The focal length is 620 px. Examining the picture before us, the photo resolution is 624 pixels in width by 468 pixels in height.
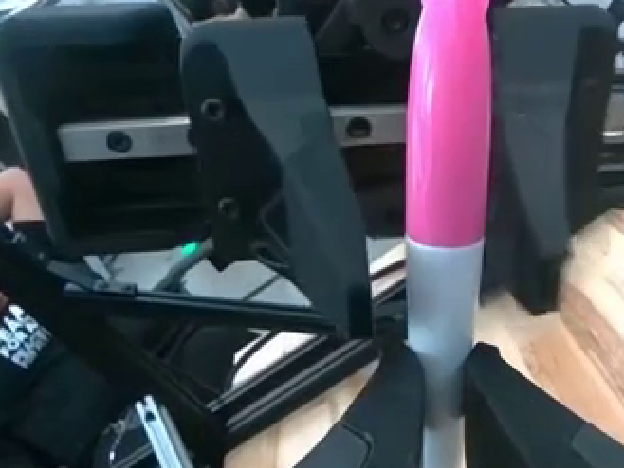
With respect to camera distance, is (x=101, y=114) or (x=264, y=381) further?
(x=264, y=381)

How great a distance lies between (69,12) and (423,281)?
0.110m

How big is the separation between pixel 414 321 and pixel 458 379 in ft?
0.040

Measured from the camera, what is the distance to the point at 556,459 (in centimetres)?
6.2

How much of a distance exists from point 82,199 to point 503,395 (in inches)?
5.29

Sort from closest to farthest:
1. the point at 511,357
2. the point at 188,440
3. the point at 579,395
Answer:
the point at 579,395 → the point at 511,357 → the point at 188,440

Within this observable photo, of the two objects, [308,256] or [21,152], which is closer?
[308,256]

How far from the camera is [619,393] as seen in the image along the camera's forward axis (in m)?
0.397

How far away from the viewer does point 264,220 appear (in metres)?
0.157

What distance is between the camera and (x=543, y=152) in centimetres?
11.1

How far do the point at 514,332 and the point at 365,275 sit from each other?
454mm

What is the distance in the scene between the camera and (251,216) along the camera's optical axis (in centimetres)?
15.8

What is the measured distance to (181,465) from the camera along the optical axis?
0.585 metres

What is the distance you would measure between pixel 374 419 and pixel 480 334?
0.486 m

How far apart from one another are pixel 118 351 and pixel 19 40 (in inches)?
18.74

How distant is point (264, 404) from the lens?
2.116ft

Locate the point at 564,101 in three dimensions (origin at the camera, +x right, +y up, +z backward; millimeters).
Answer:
(53, 28, -124)

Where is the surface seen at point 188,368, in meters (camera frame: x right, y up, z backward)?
(-0.127, -0.142, -0.661)

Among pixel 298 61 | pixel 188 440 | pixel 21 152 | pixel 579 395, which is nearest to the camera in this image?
pixel 298 61

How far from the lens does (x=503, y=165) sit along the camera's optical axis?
0.371 feet

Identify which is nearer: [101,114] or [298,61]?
[298,61]

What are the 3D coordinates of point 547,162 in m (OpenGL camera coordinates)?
(0.043, 0.013, -0.109)

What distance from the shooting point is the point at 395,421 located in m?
0.074
